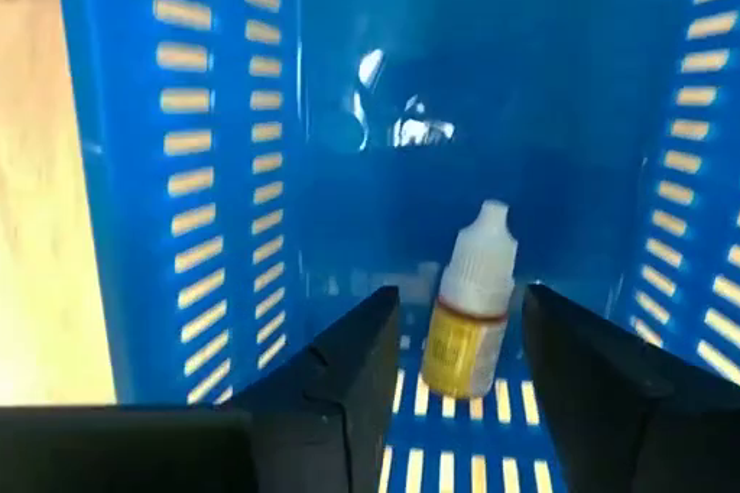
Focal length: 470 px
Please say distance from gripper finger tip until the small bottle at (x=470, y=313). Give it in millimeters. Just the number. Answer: 3
